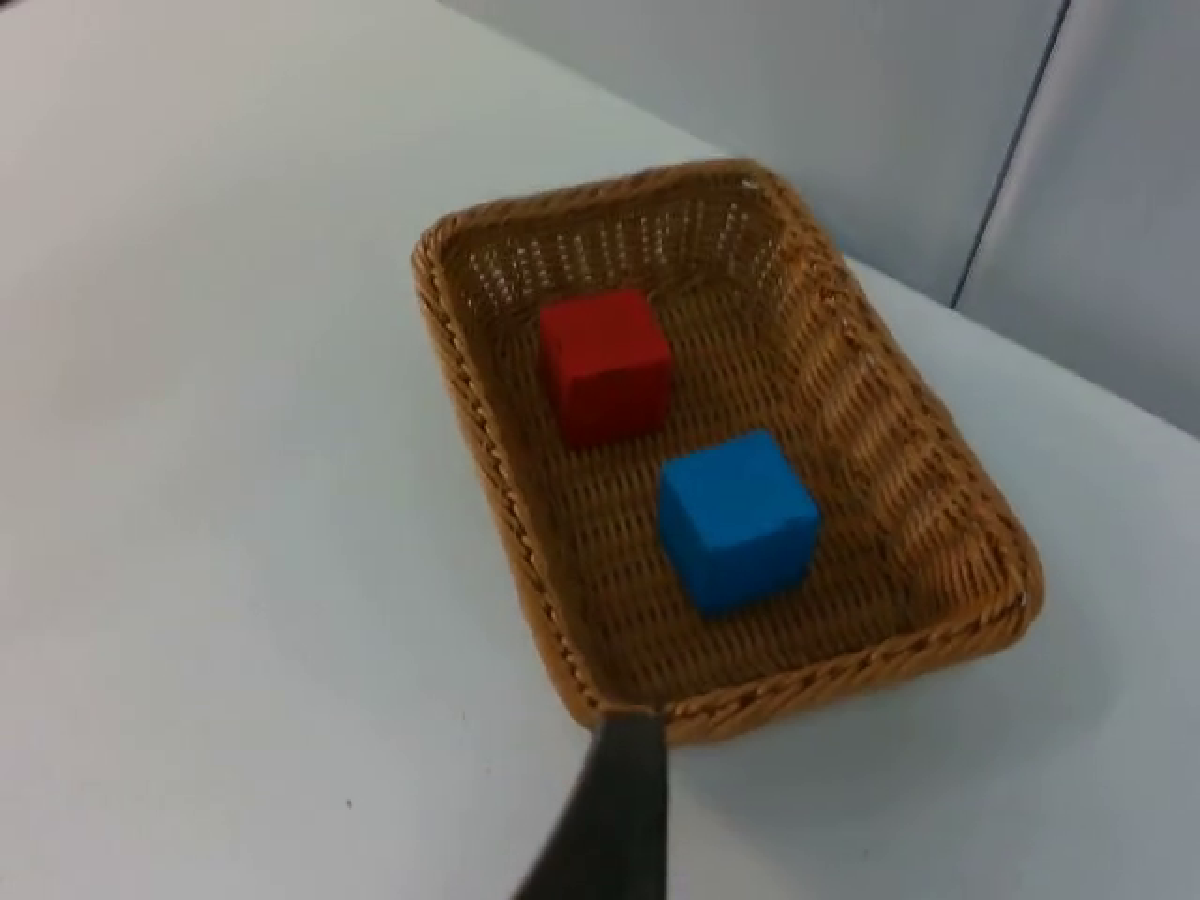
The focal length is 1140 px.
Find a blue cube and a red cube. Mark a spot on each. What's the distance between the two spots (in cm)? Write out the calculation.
Blue cube: at (739, 520), depth ≈ 45.4 cm
Red cube: at (606, 351), depth ≈ 50.7 cm
Difference in the image plane ≈ 9.0 cm
Depth difference = 50.7 - 45.4 = 5.3 cm
Total distance = √(difference in the image plane² + depth difference²) = √(9.0² + 5.3²) = 10.4 cm
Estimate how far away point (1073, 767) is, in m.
0.464
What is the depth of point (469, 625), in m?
0.498
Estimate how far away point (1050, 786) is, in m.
0.459
